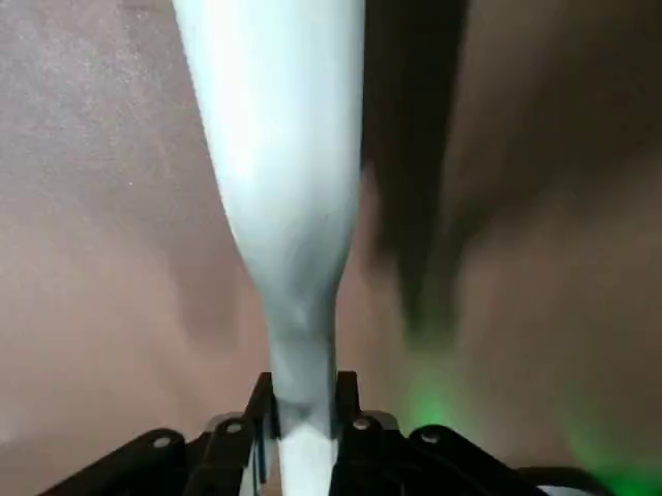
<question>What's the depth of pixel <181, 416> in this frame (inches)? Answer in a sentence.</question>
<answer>Pixel <181, 416> has a depth from the camera of 11.6 inches.</answer>
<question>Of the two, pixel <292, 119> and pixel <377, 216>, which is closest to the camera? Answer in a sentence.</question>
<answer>Comparing how far pixel <292, 119> and pixel <377, 216> are from the camera, the nearer is pixel <292, 119>.</answer>
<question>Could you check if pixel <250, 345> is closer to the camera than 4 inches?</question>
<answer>Nope.</answer>
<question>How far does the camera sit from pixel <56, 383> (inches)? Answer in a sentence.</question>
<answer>The distance between the camera and pixel <56, 383> comes out to 10.6 inches.</answer>
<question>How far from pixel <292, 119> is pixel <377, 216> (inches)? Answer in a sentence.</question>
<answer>The distance of pixel <377, 216> from pixel <292, 119> is about 3.5 inches.</answer>
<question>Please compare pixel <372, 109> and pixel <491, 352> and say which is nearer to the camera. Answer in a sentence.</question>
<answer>Between pixel <372, 109> and pixel <491, 352>, the one more in the foreground is pixel <372, 109>.</answer>
